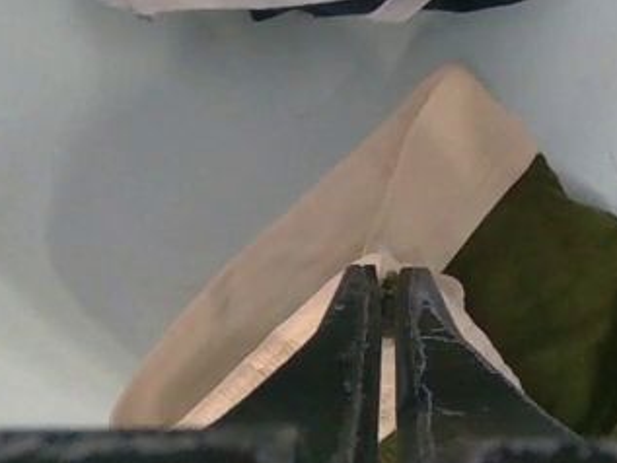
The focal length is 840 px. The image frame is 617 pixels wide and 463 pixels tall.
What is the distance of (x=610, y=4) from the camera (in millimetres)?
240

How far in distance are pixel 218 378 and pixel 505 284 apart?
0.087 metres

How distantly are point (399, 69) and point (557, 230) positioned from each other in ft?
0.226

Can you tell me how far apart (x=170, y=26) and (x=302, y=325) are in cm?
8.4

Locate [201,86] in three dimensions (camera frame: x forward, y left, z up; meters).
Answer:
(0.219, 0.027, 0.038)

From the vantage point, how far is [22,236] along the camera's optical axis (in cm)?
21.8

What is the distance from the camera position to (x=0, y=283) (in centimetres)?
22.0

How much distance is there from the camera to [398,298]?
0.127m

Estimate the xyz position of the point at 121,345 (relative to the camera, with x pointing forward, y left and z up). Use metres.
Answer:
(0.231, 0.048, -0.030)

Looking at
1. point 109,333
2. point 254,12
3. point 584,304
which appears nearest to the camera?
point 254,12

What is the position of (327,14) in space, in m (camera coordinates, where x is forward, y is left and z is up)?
(0.212, -0.005, 0.055)

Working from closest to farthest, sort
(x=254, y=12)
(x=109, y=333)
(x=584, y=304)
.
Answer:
(x=254, y=12)
(x=109, y=333)
(x=584, y=304)

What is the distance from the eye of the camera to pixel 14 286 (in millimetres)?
221

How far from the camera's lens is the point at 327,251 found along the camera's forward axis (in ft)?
0.747

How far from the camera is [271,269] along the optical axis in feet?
0.742

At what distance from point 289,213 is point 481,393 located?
0.479ft

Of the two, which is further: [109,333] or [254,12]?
[109,333]

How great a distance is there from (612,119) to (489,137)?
0.150 ft

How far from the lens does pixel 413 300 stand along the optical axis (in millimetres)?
125

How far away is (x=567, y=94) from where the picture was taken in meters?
0.243

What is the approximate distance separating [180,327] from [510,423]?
6.12 inches

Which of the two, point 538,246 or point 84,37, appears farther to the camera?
point 538,246

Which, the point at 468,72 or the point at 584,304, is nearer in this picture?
the point at 468,72
